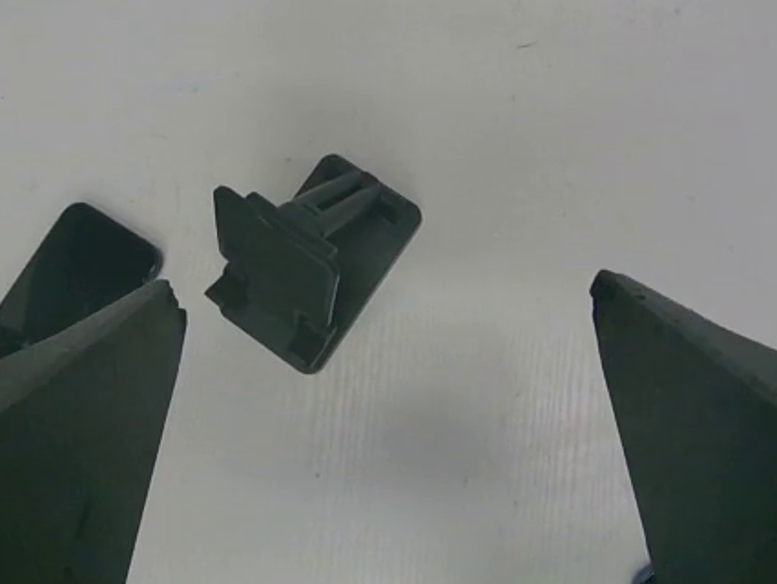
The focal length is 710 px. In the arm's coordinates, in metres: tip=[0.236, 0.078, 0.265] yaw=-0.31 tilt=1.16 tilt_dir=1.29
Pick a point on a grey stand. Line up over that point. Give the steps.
Grey stand: pixel (309, 250)
Going straight down, the gripper lands at: (423, 362)
Offset right in the image ≈ -0.047 m
Offset up in the image ≈ 0.042 m
Image right, in the arm's axes = (cos(yaw), sin(yaw)) = (cos(-0.31), sin(-0.31)) = (0.952, -0.305)
Image up, in the arm's axes = (-sin(yaw), cos(yaw)) = (0.305, 0.952)
Move = offset right * image right + offset up * image up = -0.047 * (0.952, -0.305) + 0.042 * (0.305, 0.952) = (-0.032, 0.054) m
New position = tip + move = (0.236, 0.078) + (-0.032, 0.054) = (0.204, 0.132) m
Length of the move = sqrt((-0.032)^2 + 0.054^2) = 0.063 m
Lined up before moving (within 0.02 m)? 0.063 >= 0.02, so no
